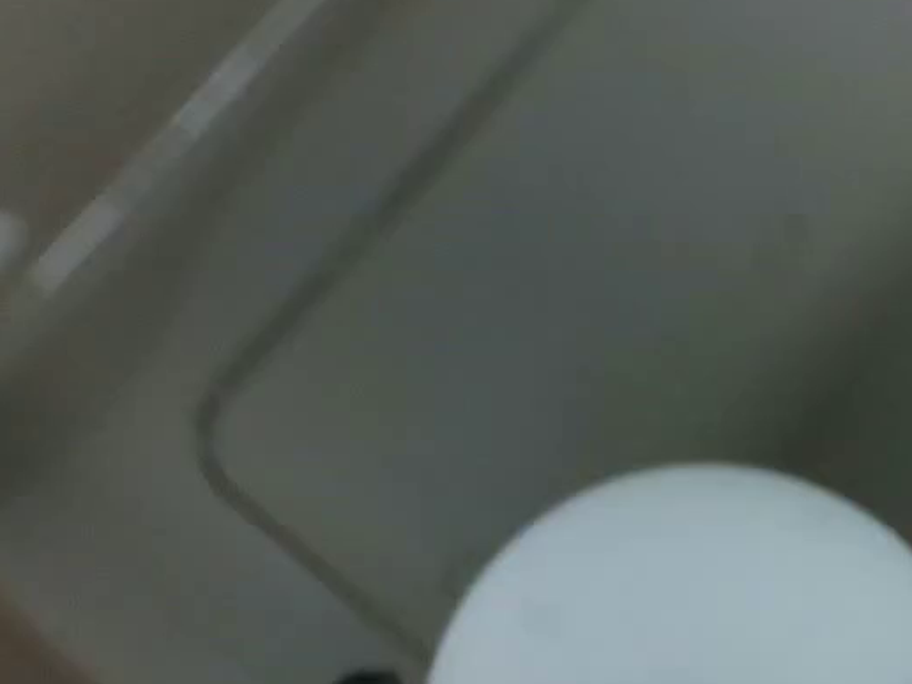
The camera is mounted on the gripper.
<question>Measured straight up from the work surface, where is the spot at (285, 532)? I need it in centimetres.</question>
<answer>about 0.0 centimetres</answer>
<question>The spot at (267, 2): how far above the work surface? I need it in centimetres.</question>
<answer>about 2.5 centimetres</answer>
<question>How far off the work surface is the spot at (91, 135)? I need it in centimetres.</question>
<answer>about 3.2 centimetres</answer>
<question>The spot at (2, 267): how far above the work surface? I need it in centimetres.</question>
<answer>about 2.4 centimetres</answer>
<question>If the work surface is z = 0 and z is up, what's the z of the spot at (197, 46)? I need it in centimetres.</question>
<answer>about 2.9 centimetres</answer>
